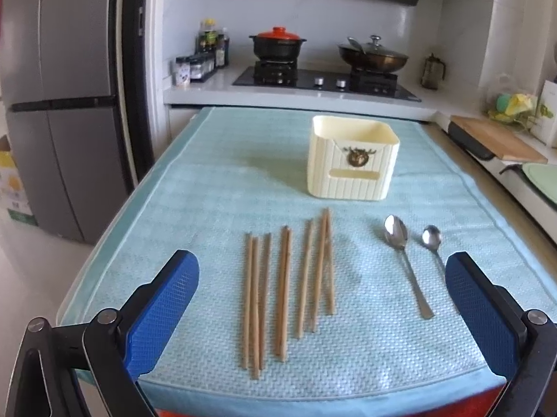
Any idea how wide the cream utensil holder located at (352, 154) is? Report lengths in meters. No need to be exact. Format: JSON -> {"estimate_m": 0.16}
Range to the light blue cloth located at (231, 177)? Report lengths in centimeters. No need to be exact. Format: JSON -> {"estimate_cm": 60}
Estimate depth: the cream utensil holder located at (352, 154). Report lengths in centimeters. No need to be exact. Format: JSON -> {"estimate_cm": 52}
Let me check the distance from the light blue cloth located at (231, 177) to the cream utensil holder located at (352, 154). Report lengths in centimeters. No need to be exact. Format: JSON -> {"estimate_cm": 26}
